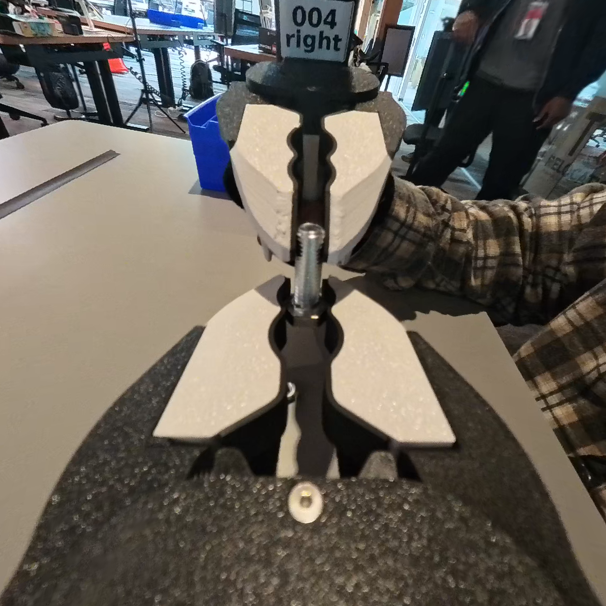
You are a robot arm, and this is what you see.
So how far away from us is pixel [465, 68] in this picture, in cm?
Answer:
about 133.3 cm
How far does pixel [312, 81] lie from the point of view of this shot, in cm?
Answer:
about 15.3 cm
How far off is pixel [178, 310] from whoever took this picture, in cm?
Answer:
about 28.0 cm
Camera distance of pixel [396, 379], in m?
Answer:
about 0.077 m
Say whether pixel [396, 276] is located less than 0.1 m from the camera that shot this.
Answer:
no
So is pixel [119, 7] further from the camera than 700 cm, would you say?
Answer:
no
